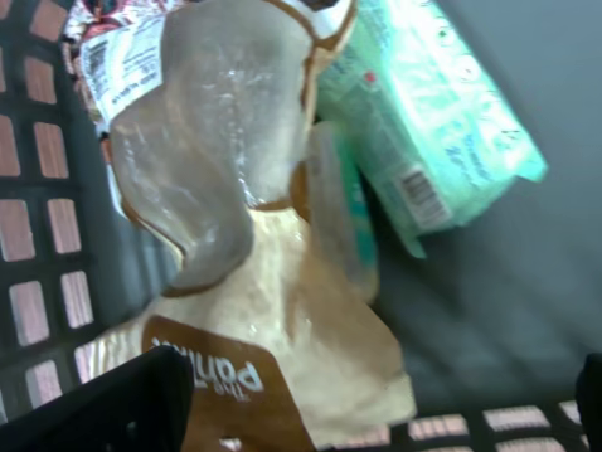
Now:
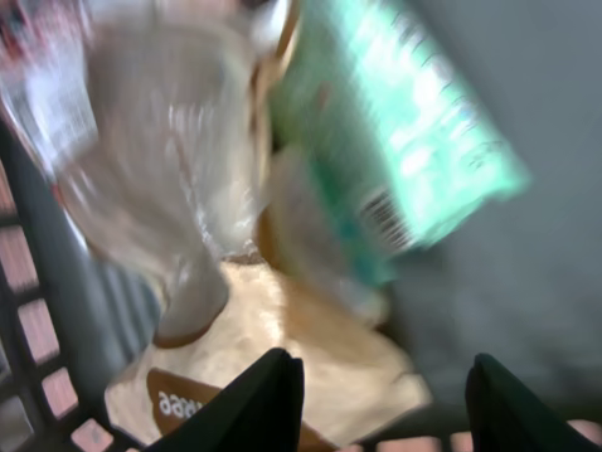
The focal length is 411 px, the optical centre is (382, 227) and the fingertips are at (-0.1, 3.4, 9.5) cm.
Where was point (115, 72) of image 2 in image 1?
[188, 35]
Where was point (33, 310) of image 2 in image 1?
[73, 279]
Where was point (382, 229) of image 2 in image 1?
[415, 205]
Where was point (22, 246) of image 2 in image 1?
[71, 216]
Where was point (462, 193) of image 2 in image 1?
[492, 172]
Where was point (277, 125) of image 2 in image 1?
[320, 106]
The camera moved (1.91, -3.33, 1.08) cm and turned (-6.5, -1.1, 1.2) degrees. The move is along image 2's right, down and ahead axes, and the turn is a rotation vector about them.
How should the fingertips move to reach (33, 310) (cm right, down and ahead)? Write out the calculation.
Match in image 1: (73, 279)
Lens distortion: small
Without the rotation = (73, 279) rotated by (6.5, 1.1, -1.2) degrees = (88, 238)
Shift in y = 238 - 310 = -72 px
Pixels from centre = 238 - 227 = 11 px
Depth = (focal length × move down - pixels from centre × move ahead) / shift = (411 × (-3.33) - 11 × 1.08) / (-72) = (-1368.63 - 11.88) / (-72) = -1380.51 / (-72) = 19.2 cm
Right of the camera ≈ -16.5 cm
Down from the camera ≈ 3.9 cm
Offset = (right, down, depth) - fingertips = (-16.5, 3.9, 19.2) - (-0.1, 3.4, 9.5) = (-16.4, 0.5, 9.7) cm
Between the fingers? no
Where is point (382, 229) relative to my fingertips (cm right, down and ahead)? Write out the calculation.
Match in image 1: (415, 205)
Lens distortion: small
Without the rotation = (415, 205) rotated by (6.5, 1.1, -1.2) degrees = (422, 157)
Shift in y = 157 - 229 = -72 px
Pixels from centre = 157 - 227 = -70 px
Depth = (focal length × move down - pixels from centre × move ahead) / shift = (411 × (-3.33) - (-70) × 1.08) / (-72) = (-1368.63 - (-75.6)) / (-72) = -1293.03 / (-72) = 18.0 cm
Right of the camera = (x - centre x) × depth / focal length = (382 - 382) × 18.0 / 411 = 0.0 cm
Down from the camera = (y - centre y) × depth / focal length = (229 - 227) × 18.0 / 411 = 0.1 cm
Offset = (right, down, depth) - fingertips = (0.0, 0.1, 18.0) - (-0.1, 3.4, 9.5) = (0.1, -3.3, 8.5) cm
Between the fingers? no
